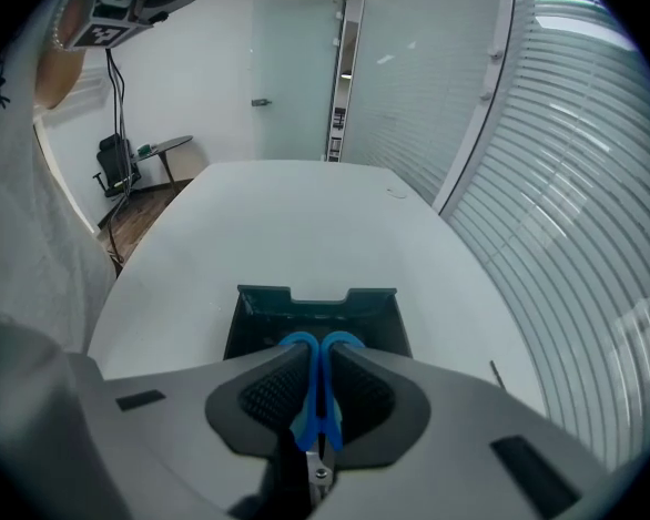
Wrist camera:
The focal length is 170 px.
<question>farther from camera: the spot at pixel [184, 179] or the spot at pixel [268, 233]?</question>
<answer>The spot at pixel [184, 179]</answer>
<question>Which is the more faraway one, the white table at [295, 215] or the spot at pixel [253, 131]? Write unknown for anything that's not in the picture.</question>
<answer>The spot at pixel [253, 131]</answer>
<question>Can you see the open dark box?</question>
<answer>Yes</answer>
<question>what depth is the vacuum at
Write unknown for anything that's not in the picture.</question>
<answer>unknown</answer>
